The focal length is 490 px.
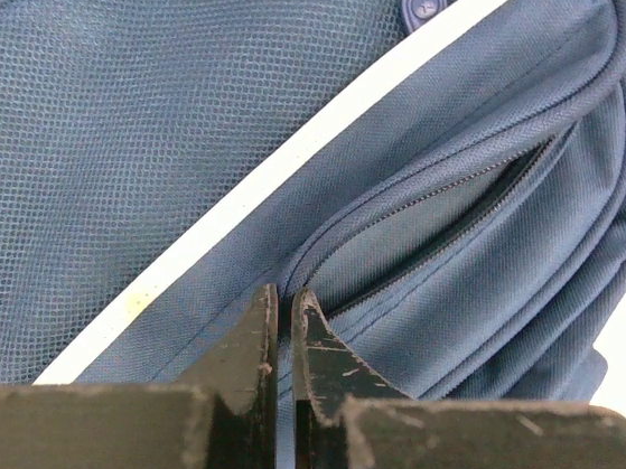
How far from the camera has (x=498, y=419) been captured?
3.3 cm

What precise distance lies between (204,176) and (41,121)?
0.048m

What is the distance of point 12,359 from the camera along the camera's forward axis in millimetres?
135

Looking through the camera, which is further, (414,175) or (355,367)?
(414,175)

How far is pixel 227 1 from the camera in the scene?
13.6 cm

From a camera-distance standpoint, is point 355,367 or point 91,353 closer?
point 355,367

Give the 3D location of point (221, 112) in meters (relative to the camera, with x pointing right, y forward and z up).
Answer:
(-0.026, 0.135, 0.034)

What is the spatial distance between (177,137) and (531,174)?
11.7 cm

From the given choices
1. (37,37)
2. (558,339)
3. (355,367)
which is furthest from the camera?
(558,339)

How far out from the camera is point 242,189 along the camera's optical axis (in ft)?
0.448

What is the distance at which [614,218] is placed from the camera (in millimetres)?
192

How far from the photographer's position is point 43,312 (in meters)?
0.136

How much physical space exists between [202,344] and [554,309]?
0.438 ft

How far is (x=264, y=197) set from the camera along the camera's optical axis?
0.139m

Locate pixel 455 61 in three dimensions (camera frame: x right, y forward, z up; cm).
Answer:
(4.0, 14.0, 4.9)

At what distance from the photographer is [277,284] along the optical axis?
14.4 centimetres

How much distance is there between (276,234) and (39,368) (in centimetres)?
8.0
